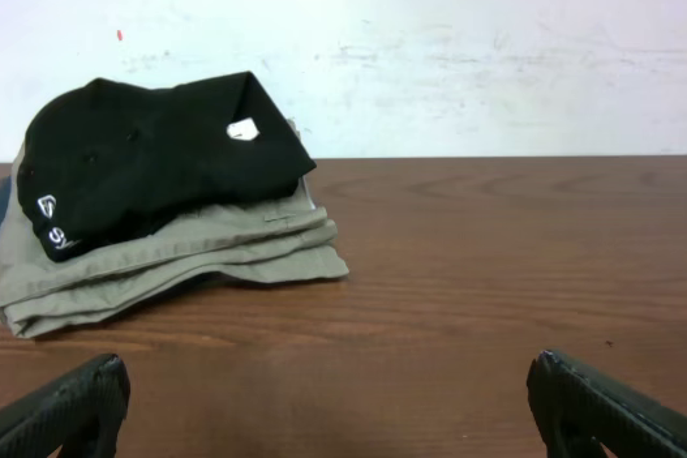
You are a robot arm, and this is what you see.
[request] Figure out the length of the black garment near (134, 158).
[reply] 0.227 meters
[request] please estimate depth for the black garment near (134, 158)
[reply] 0.333 meters
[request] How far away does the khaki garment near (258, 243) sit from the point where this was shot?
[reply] 0.356 meters
